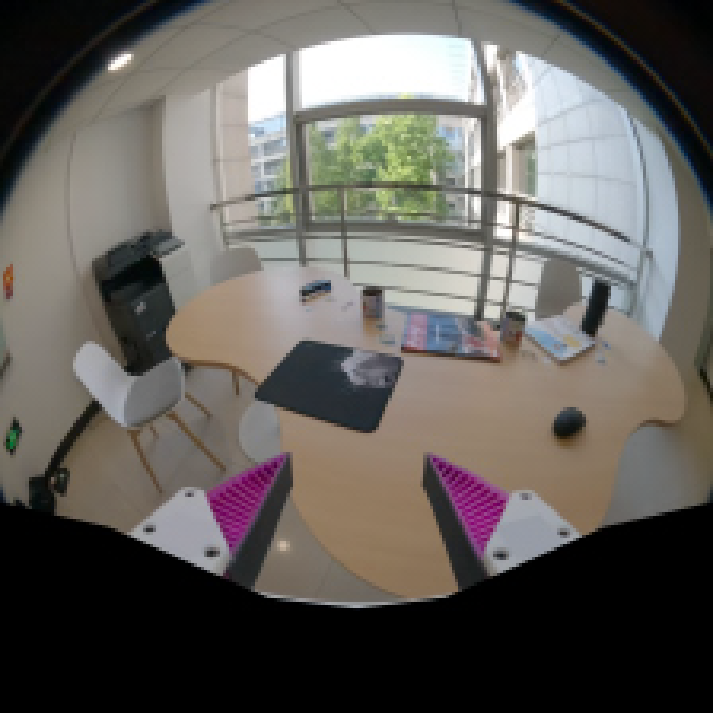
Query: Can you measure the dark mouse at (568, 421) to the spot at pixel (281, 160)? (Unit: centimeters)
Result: About 271.2 centimeters.
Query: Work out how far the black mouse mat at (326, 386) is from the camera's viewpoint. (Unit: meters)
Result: About 0.634 meters.
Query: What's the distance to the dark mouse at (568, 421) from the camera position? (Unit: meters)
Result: About 0.447 meters.
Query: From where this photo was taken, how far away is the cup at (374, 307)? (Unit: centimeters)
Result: About 84.9 centimeters.
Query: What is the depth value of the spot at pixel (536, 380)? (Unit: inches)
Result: About 23.8 inches.
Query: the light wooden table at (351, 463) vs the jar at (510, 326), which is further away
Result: The jar.
